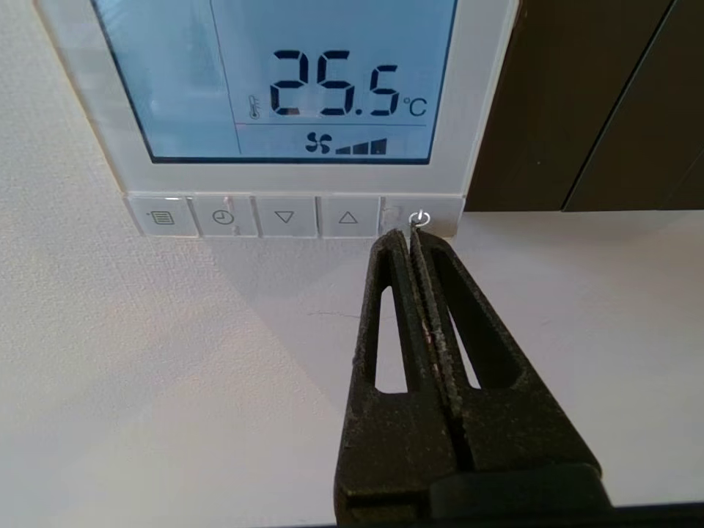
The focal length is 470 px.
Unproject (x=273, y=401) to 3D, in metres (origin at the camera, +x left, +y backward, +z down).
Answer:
(0.043, -0.255, 0.075)

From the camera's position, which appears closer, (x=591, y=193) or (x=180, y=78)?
(x=180, y=78)

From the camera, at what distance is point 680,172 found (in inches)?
4.76

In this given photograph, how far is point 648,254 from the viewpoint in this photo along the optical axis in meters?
0.167

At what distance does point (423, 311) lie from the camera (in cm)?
10.3

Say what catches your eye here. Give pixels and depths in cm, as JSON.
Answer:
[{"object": "dark plate", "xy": [603, 103], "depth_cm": 10.4}]

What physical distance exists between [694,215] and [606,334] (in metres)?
0.069

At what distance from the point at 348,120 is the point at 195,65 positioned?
0.032 metres

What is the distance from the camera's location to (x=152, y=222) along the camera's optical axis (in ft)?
0.388

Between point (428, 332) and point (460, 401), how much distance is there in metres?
0.019

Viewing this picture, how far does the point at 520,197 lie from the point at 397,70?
53mm

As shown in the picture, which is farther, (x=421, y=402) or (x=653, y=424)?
(x=653, y=424)

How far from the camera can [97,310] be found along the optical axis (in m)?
0.187

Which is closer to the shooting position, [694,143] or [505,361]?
[505,361]

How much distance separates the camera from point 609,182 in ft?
0.399

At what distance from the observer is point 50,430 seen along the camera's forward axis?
0.927 ft

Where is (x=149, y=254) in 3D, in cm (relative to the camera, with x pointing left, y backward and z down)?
(7.0, -16.1, -0.3)

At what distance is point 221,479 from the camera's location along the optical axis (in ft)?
1.150
